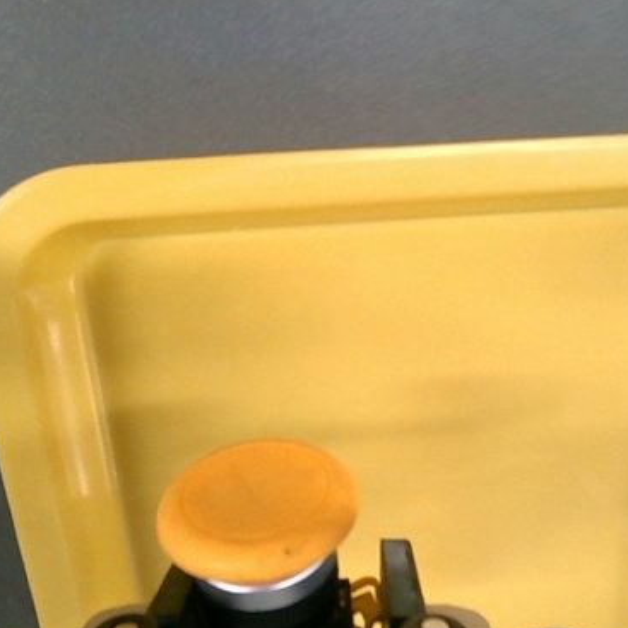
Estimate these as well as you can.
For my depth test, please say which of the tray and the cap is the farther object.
tray
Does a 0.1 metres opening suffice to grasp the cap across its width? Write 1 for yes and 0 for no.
1
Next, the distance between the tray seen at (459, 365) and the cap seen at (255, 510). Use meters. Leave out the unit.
0.121
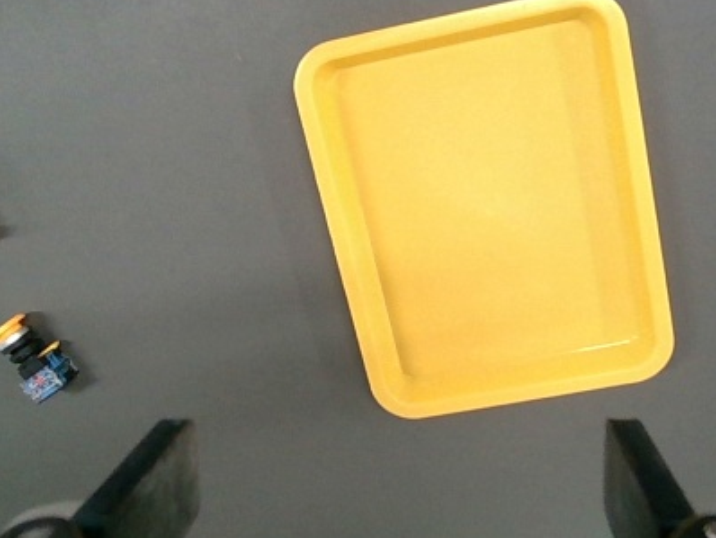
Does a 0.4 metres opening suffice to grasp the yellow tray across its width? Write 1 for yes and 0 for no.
1
